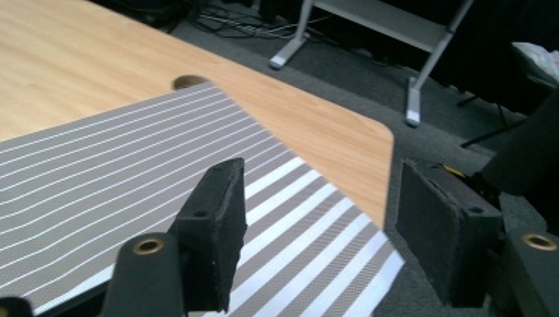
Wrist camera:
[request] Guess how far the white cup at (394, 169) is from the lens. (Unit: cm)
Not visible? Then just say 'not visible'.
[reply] not visible
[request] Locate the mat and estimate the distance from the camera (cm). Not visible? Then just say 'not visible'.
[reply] (88, 182), 27.4 cm
